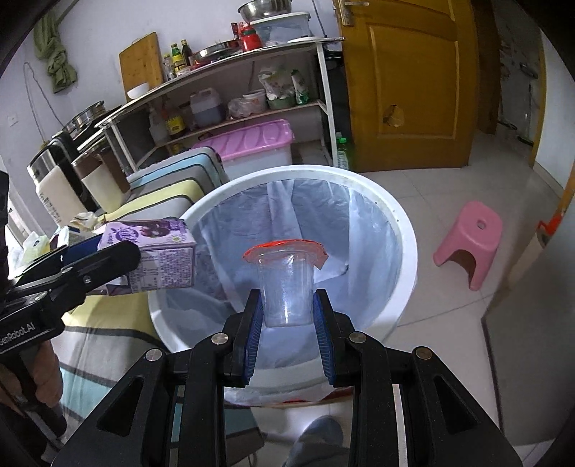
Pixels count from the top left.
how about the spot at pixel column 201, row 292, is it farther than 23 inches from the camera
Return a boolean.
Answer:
false
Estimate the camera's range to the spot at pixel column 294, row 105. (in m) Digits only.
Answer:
1.008
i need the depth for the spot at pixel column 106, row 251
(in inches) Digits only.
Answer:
3.7
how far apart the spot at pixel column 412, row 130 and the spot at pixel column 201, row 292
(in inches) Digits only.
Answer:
47.9
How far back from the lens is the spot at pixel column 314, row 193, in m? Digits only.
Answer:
0.271
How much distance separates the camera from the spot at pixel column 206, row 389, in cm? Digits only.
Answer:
5.2
